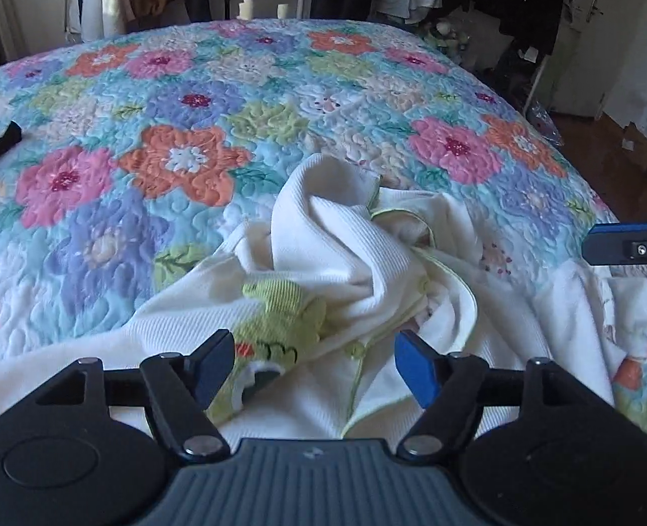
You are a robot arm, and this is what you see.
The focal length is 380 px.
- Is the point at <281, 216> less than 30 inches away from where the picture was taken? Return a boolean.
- True
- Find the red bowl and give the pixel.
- The camera can't see the red bowl from here.
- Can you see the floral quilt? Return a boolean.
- True
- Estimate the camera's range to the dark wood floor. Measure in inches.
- 91.9 inches
